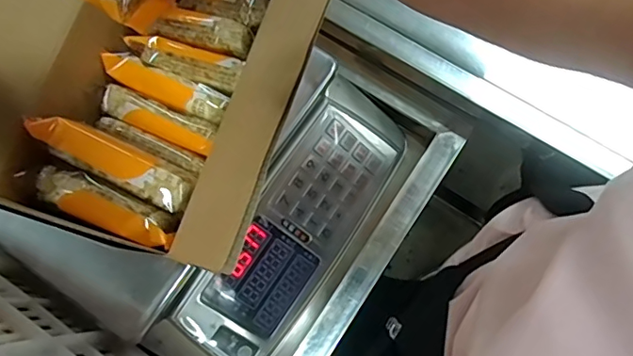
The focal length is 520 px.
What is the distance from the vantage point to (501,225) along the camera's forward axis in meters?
0.447

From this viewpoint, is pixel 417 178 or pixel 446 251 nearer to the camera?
pixel 417 178

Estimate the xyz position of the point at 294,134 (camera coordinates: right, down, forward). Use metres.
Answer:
(-0.021, -0.042, 0.505)

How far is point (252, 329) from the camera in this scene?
1.696ft

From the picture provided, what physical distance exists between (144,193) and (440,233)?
0.806m

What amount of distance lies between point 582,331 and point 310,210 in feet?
1.129

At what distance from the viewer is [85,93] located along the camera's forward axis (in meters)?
0.407

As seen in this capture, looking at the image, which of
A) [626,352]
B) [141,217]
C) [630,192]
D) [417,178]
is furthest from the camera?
[417,178]

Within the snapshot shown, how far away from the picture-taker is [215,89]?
1.371 ft

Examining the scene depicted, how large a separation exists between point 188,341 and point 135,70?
248 millimetres

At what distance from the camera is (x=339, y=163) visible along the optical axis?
1.744ft

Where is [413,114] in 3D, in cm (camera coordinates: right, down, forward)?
(10.3, -6.7, 55.6)

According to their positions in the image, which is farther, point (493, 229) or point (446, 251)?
point (446, 251)

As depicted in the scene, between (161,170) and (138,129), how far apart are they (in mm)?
68

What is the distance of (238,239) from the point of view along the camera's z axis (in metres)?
0.289

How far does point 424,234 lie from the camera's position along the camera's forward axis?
3.509 ft

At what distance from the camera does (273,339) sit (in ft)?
1.734

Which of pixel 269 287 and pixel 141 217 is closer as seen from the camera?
pixel 141 217

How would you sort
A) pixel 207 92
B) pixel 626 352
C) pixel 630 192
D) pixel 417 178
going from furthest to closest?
1. pixel 417 178
2. pixel 207 92
3. pixel 630 192
4. pixel 626 352

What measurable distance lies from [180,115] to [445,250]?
78.8 centimetres

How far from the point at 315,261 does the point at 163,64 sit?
0.242 m

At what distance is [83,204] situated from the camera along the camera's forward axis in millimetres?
360

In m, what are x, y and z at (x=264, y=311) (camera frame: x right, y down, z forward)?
(-0.052, 0.133, 0.522)
